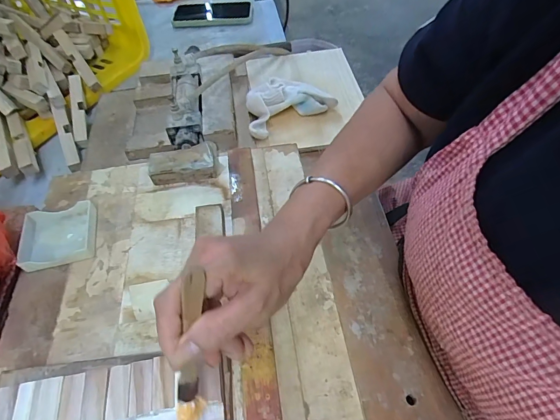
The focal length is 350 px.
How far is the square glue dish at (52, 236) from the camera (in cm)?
39.3
